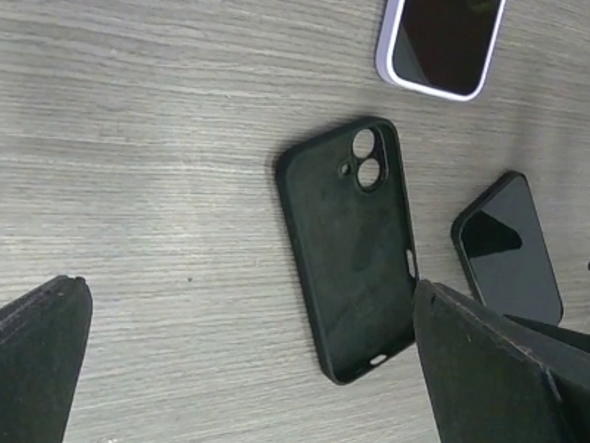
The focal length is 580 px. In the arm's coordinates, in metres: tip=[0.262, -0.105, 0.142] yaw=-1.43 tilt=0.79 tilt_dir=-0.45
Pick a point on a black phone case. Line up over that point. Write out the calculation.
Black phone case: at (347, 230)
Spot straight below the gripper: (109, 198)
Error right in the picture ≈ 0.132 m
Error up in the picture ≈ -0.031 m
Picture right, in the arm's axes = (cos(yaw), sin(yaw)) = (cos(-1.43), sin(-1.43)) = (0.140, -0.990)
Picture up, in the arm's axes = (-sin(yaw), cos(yaw)) = (0.990, 0.140)
Move = error right · picture right + error up · picture up = 0.132 · (0.140, -0.990) + (-0.031) · (0.990, 0.140) = (-0.012, -0.135) m
Target = tip + move = (0.262, -0.105) + (-0.012, -0.135) = (0.250, -0.240) m
Distance to move = √((-0.012)² + (-0.135)²) = 0.136 m
Lined up to begin with (within 0.02 m)? 0.136 ≥ 0.02, so no
